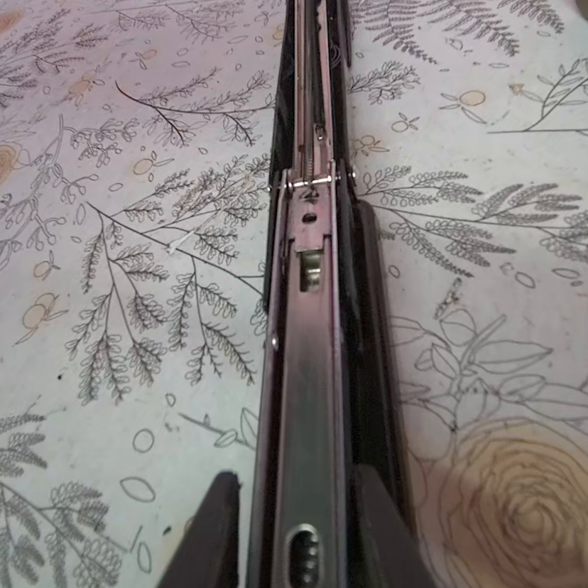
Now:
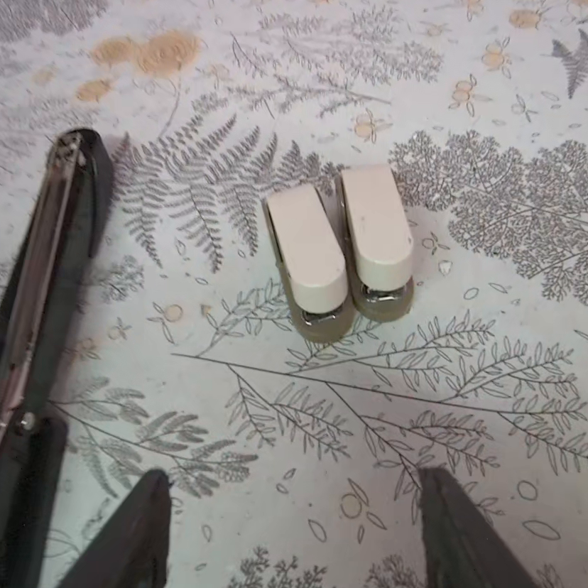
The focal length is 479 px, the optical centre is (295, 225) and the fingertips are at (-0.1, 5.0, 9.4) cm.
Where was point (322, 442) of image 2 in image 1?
out of view
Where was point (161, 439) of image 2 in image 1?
[513, 213]
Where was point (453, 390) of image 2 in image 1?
out of view
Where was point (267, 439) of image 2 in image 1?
out of view
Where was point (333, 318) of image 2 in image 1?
out of view
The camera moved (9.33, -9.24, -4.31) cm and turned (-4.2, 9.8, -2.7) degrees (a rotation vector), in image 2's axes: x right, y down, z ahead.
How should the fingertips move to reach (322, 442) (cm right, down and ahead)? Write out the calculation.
Match in image 1: out of view, so can't triangulate
Depth by eye ≈ 18.5 cm
Right of the camera ≈ 1.0 cm
Down from the camera ≈ 7.9 cm
Offset = (right, down, depth) - fingertips = (1.0, 7.9, 18.5) - (-0.1, 5.0, 9.4) = (1.1, 2.9, 9.1) cm
Between the fingers? no
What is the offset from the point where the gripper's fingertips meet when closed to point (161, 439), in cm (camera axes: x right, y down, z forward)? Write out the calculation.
Match in image 1: (513, 213)
Lens distortion: small
With the camera's turn undone = (513, 213) rotated by (4.2, -9.8, 2.7) degrees = (422, 187)
Disparity in x = 422 - 161 = 261 px
Pixels from centre = 422 - 295 = 127 px
Depth = (focal length * move right - pixels from centre * move ahead) / disparity = (479 * 9.33 - 127 * (-4.31)) / 261 = (4469.07 - (-547.37)) / 261 = 5016.44 / 261 = 19.2 cm
Right of the camera ≈ -5.4 cm
Down from the camera ≈ 8.1 cm
Offset = (right, down, depth) - fingertips = (-5.4, 8.1, 19.2) - (-0.1, 5.0, 9.4) = (-5.3, 3.1, 9.8) cm
Between the fingers? no
